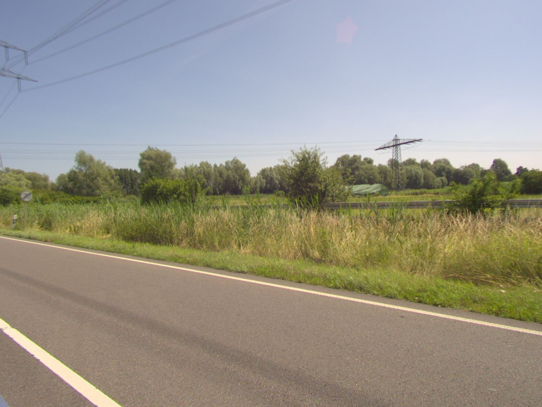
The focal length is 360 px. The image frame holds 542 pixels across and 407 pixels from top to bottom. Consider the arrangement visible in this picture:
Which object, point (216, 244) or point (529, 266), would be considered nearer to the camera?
point (529, 266)

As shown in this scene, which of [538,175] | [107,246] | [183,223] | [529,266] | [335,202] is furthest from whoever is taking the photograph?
[538,175]

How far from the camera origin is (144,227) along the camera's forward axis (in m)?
13.5

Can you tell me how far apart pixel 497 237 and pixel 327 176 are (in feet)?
38.6

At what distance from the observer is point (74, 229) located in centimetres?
1784

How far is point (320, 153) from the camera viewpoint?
18.6m

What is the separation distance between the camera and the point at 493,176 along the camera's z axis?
13.5 metres

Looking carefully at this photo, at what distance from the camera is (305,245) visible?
935 cm

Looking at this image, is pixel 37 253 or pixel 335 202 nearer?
pixel 37 253

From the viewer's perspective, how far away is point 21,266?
29.1 feet

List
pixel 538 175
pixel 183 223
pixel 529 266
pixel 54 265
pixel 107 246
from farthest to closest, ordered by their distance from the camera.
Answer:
pixel 538 175 > pixel 183 223 > pixel 107 246 > pixel 54 265 > pixel 529 266

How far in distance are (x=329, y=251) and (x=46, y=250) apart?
10.0 meters

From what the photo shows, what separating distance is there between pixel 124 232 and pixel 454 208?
13206 mm

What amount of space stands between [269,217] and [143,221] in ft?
16.4

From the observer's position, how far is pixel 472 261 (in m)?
6.81

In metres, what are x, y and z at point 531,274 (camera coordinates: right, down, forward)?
(4.40, 1.16, 6.25)

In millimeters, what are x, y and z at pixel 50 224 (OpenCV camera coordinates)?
(-14461, 1323, 23201)

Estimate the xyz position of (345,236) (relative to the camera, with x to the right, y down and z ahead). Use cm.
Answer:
(202, 85, 985)

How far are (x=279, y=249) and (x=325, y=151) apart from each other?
31.3ft

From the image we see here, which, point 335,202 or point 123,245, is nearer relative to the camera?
point 123,245

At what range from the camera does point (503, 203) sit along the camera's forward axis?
13.5 metres

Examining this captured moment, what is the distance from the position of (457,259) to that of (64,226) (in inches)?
800

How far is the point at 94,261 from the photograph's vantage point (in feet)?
31.7
